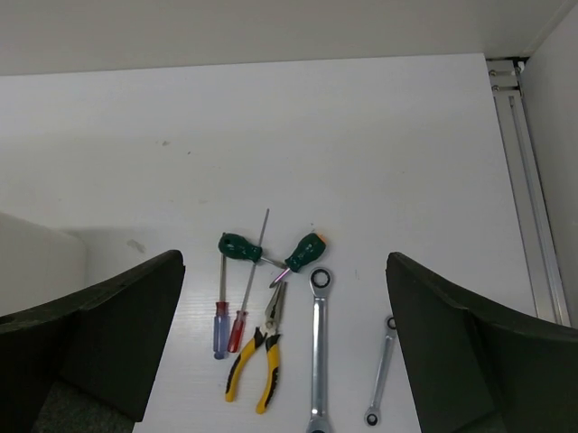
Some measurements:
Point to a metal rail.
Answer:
(x=528, y=208)
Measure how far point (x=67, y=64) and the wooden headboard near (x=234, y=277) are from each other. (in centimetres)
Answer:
can't see any wooden headboard
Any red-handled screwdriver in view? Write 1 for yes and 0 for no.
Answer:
1
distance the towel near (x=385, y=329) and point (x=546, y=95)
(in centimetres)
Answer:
not in the image
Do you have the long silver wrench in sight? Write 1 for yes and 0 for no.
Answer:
1
